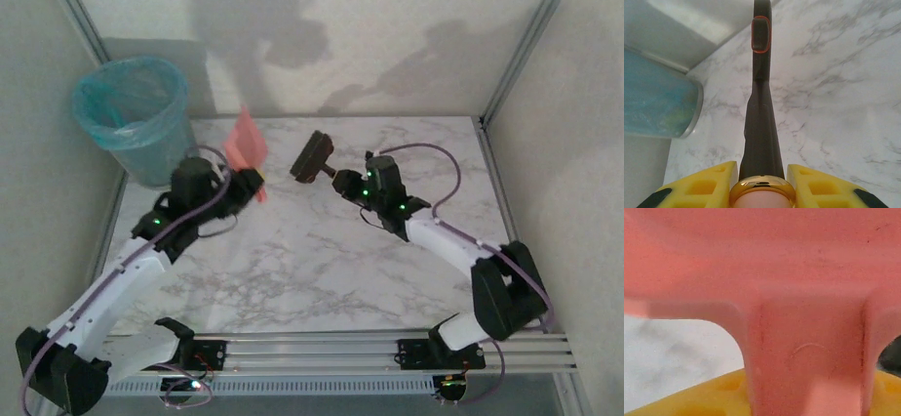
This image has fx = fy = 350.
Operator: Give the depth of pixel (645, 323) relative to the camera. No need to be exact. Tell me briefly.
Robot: Looks like 0.33 meters.
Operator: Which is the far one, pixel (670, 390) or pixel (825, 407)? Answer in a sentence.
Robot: My answer is pixel (670, 390).
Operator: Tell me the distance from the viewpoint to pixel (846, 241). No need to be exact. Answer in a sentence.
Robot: It's 0.09 meters away.
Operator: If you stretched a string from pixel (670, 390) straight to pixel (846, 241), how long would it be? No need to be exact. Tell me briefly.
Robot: Just about 0.30 meters.
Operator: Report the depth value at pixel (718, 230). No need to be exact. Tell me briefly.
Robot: Around 0.10 meters.
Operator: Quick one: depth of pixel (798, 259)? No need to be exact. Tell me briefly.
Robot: About 0.09 meters.
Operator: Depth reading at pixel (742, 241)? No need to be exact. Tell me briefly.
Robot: Looks like 0.09 meters.
